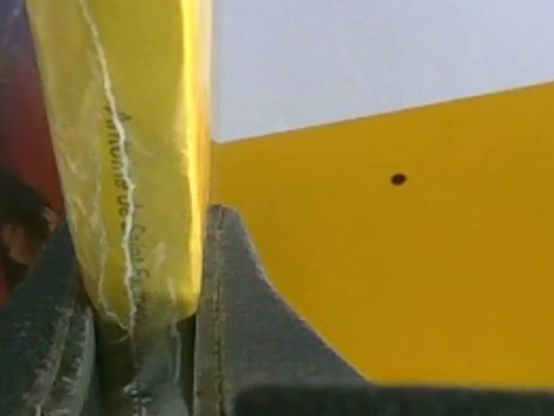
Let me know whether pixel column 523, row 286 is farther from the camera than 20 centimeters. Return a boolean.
true
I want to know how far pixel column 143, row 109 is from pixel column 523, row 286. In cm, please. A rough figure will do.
approximately 25 centimeters
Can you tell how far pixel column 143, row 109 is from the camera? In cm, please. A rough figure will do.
approximately 7 centimeters
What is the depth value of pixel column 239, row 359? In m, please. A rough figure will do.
approximately 0.09 meters
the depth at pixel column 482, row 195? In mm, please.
approximately 324 millimeters
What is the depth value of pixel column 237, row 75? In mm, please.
approximately 570 millimeters
